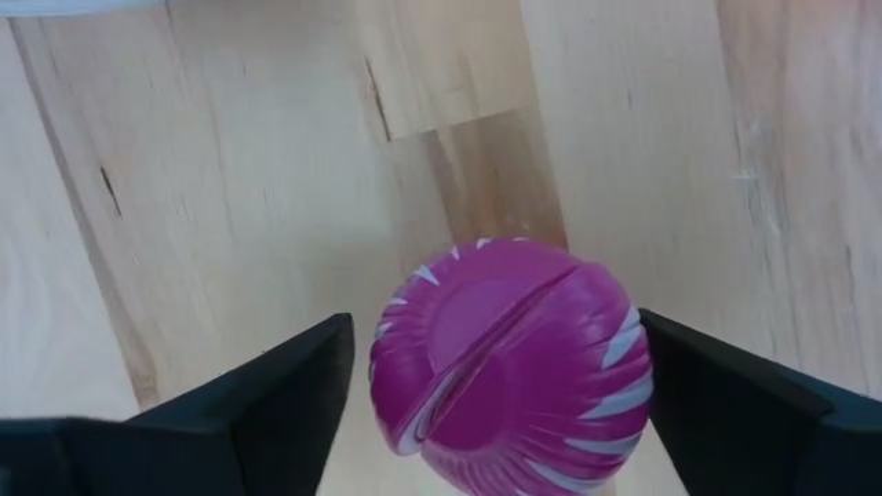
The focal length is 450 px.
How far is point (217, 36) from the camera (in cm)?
11.3
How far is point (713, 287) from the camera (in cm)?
11.2
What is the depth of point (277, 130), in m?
0.115
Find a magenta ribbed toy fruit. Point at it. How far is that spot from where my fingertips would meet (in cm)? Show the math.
Where the fingertips would meet: pixel (486, 331), depth: about 11.0 cm
Magenta ribbed toy fruit: pixel (513, 365), depth: about 7.2 cm
Ahead = object depth - fingertip depth = 7.2 - 11.0 = -3.8 cm
Right of the fingertips: about 0.1 cm
Down from the fingertips: about -0.1 cm
Total distance = sqrt(ahead^2 + right^2 + down^2) = sqrt((-3.8)^2 + 0.1^2 + (-0.1)^2) = 3.8 cm
